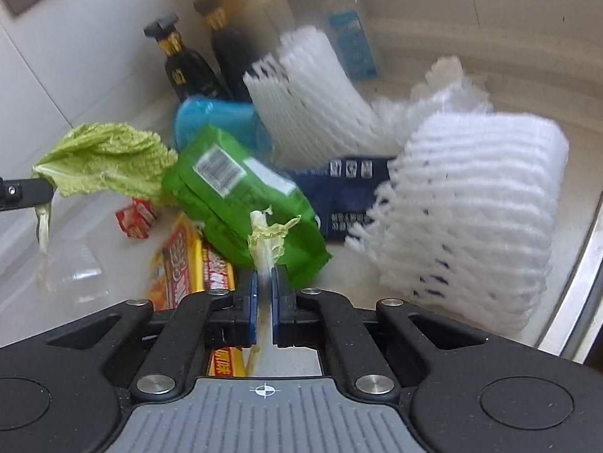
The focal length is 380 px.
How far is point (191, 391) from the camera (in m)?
0.056
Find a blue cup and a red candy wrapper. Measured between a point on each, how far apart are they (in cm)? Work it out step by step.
Blue cup: pixel (239, 119), depth ≈ 33.2 cm
Red candy wrapper: pixel (136, 219), depth ≈ 34.3 cm
Offset across the image ≈ 13.6 cm
Depth offset = 34.3 - 33.2 = 1.1 cm
Distance = √(offset across the image² + depth offset²) = √(13.6² + 1.1²) = 13.6 cm
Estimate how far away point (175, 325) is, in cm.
7.7
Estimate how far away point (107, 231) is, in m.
0.396
